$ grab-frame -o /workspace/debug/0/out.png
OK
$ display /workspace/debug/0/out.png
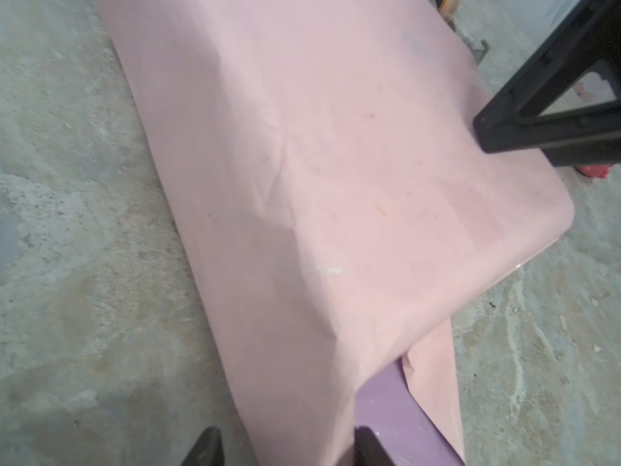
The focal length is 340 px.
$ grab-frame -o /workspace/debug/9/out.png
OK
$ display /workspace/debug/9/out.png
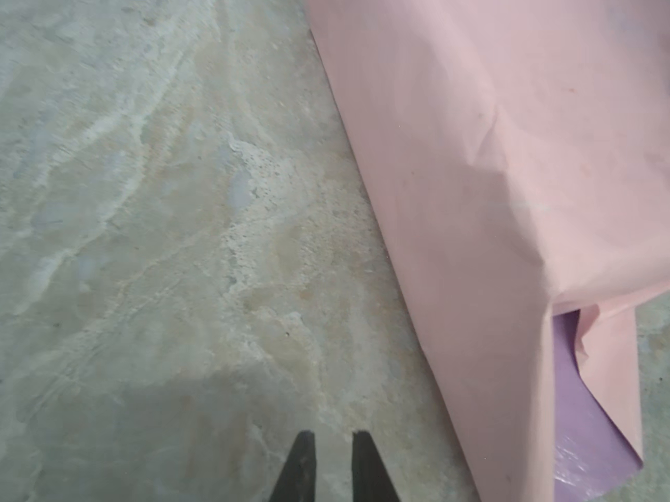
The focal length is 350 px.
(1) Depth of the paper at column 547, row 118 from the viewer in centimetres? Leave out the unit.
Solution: 10.5
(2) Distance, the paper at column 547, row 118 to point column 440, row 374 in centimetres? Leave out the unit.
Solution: 9.0
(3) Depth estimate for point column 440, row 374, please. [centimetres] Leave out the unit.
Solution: 13.4
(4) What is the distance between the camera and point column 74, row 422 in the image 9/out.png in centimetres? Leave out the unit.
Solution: 11.6
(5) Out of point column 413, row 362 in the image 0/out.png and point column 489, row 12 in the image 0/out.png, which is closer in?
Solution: point column 413, row 362 in the image 0/out.png
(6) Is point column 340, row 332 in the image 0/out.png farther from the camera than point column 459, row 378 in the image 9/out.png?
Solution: no
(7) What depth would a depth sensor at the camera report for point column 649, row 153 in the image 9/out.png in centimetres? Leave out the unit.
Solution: 11.1
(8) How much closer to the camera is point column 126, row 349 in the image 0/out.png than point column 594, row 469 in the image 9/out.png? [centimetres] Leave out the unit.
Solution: 2.9
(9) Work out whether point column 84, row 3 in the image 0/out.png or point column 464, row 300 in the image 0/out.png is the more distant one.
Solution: point column 84, row 3 in the image 0/out.png
